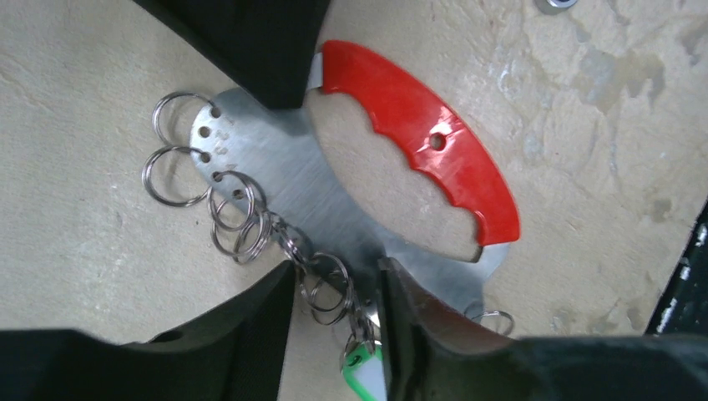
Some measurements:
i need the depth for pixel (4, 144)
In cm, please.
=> 13.0 cm
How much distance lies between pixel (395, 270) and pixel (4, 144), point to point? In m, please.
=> 0.149 m
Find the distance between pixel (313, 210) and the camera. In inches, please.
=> 6.0 in
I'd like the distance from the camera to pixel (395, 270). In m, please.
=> 0.125 m
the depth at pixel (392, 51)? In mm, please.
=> 148 mm
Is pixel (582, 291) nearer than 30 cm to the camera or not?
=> yes
